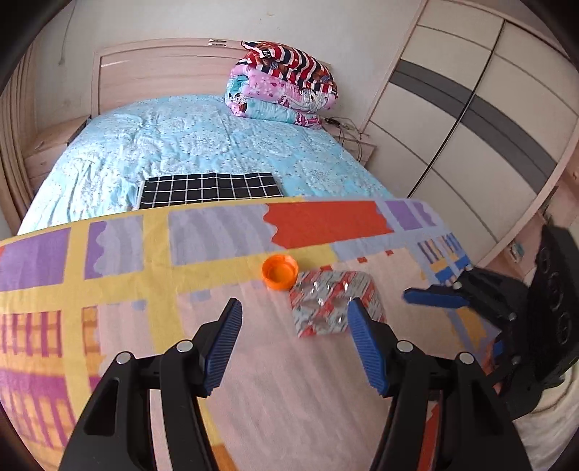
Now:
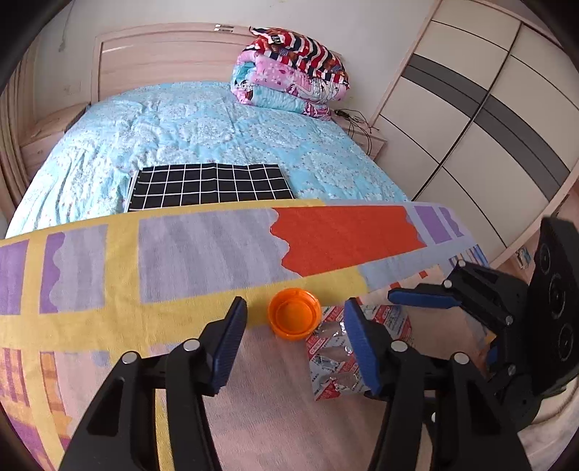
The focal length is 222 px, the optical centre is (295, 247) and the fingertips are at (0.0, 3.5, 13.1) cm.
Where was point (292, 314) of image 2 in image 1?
[279, 271]
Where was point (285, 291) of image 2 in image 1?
[273, 256]
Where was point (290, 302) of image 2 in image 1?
[277, 264]
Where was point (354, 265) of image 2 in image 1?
[328, 243]
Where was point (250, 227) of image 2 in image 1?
[249, 216]
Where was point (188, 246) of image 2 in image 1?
[205, 228]
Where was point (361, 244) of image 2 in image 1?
[334, 228]
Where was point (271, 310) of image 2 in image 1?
[264, 269]
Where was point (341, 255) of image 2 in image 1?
[317, 235]
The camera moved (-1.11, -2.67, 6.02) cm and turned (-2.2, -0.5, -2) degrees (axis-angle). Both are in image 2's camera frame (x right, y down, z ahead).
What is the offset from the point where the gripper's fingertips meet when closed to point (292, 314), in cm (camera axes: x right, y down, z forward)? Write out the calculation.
Match in image 1: (279, 271)
Lens distortion: small
Without the rotation = (279, 271) rotated by (2.2, 0.5, 2) degrees = (280, 262)
Parallax in y = 262 - 314 = -52 px
Pixels from centre = 262 - 247 = 15 px
Depth = (focal length * move down - pixels from centre * move ahead) / parallax = (222 * (-2.67) - 15 * 6.02) / (-52) = (-592.74 - 90.3) / (-52) = -683.04 / (-52) = 13.1 cm
Right of the camera = (x - centre x) * depth / focal length = (292 - 295) * 13.1 / 222 = -0.2 cm
Down from the camera = (y - centre y) * depth / focal length = (314 - 247) * 13.1 / 222 = 4.0 cm
From the fingertips = (right, down, depth) - fingertips = (-0.2, 4.0, 13.1) - (0.0, 3.5, 13.1) = (-0.2, 0.5, 0.0) cm
If I closed now, would that point be between the fingertips? yes
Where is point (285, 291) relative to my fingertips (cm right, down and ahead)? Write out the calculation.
Match in image 1: (273, 256)
Lens distortion: small
Without the rotation = (273, 256) rotated by (2.2, 0.5, 2) degrees = (275, 247)
Parallax in y = 247 - 291 = -44 px
Pixels from centre = 247 - 247 = 0 px
Depth = (focal length * move down - pixels from centre * move ahead) / parallax = (222 * (-2.67) - 0 * 6.02) / (-44) = (-592.74 - 0) / (-44) = -592.74 / (-44) = 13.5 cm
Right of the camera = (x - centre x) * depth / focal length = (285 - 295) * 13.5 / 222 = -0.6 cm
Down from the camera = (y - centre y) * depth / focal length = (291 - 247) * 13.5 / 222 = 2.7 cm
From the fingertips = (right, down, depth) - fingertips = (-0.6, 2.7, 13.5) - (0.0, 3.5, 13.1) = (-0.6, -0.8, 0.4) cm
If I closed now, would that point be between the fingertips? maybe
